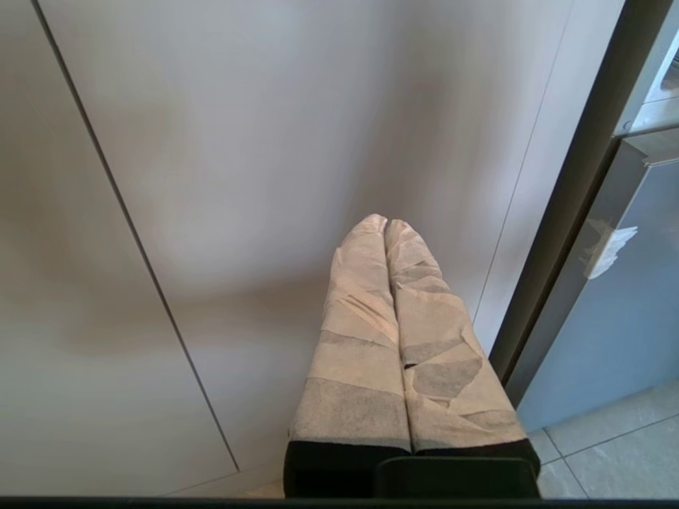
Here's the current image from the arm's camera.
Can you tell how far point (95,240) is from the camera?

Around 44.5 centimetres.

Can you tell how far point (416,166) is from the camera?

Around 51.8 centimetres.

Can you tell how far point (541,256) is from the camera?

Around 73.5 centimetres.

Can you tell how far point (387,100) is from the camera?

Around 44.8 centimetres.

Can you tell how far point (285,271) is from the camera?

Around 56.4 centimetres.

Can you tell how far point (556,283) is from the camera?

Around 72.3 centimetres.

